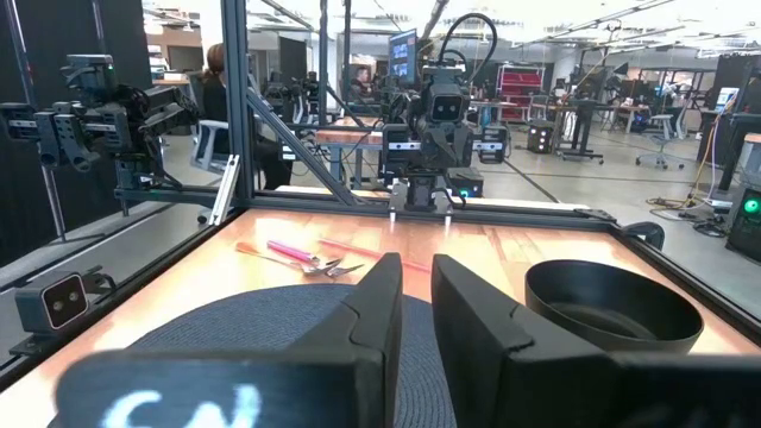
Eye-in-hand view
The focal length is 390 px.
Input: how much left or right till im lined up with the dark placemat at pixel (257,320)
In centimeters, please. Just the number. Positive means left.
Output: 14.4
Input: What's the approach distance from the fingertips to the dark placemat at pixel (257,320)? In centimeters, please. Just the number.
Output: 25.4
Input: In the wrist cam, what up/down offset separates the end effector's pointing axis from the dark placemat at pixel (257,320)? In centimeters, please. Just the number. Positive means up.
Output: -20.5
